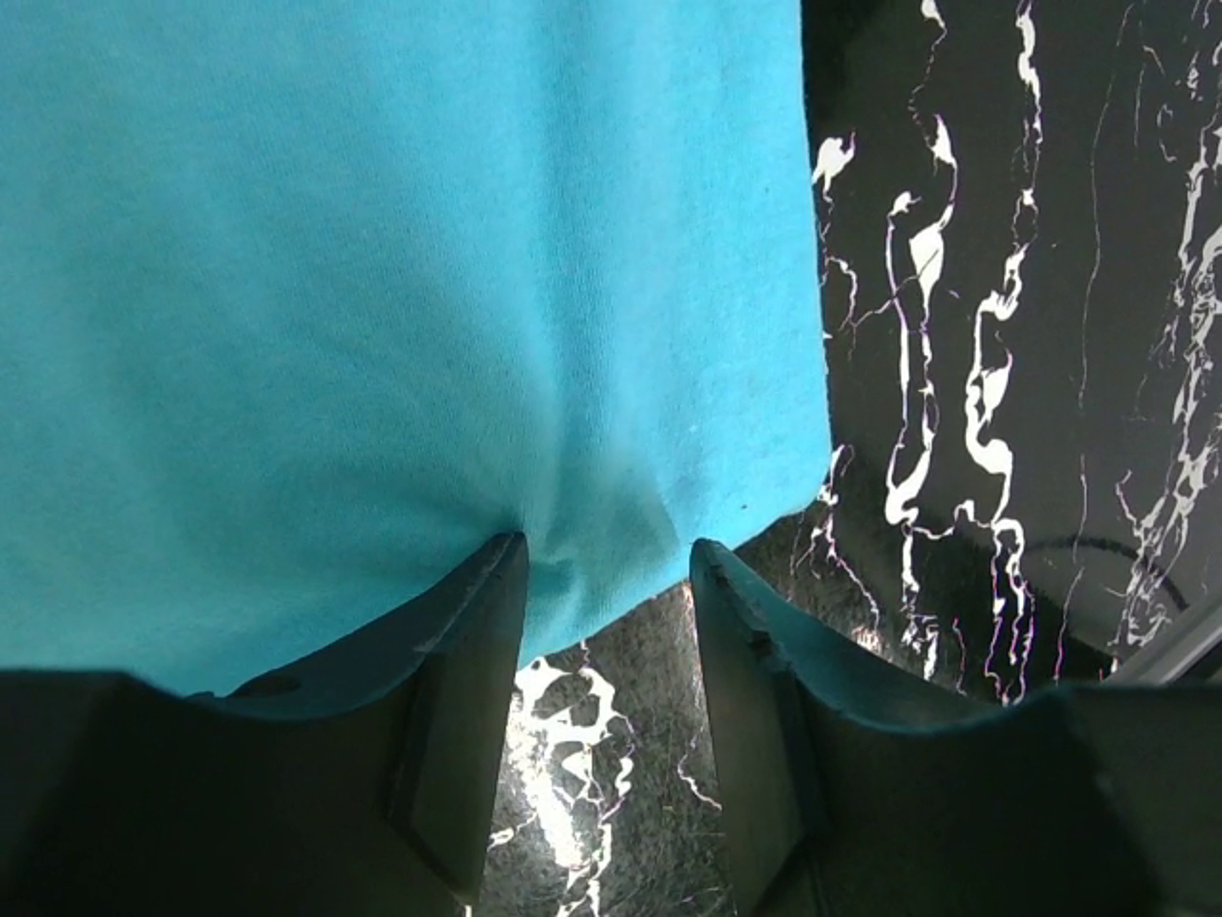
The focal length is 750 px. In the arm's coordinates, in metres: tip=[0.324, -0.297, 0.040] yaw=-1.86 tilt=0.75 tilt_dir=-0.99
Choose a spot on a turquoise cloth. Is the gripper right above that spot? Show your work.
Turquoise cloth: pixel (384, 285)
Where the gripper would land: (580, 544)
Error right in the picture ≈ -0.035 m
Error up in the picture ≈ 0.053 m
Picture right, in the arm's axes = (cos(yaw), sin(yaw)) = (cos(-1.86), sin(-1.86)) = (-0.285, -0.958)
Picture up, in the arm's axes = (-sin(yaw), cos(yaw)) = (0.958, -0.285)
Move = error right * picture right + error up * picture up = -0.035 * (-0.285, -0.958) + 0.053 * (0.958, -0.285) = (0.061, 0.018) m
Target = tip + move = (0.324, -0.297) + (0.061, 0.018) = (0.385, -0.279) m
Length of the move = sqrt(0.061^2 + 0.018^2) = 0.064 m
Lined up (within 0.02 m)? 0.064 >= 0.02, so no
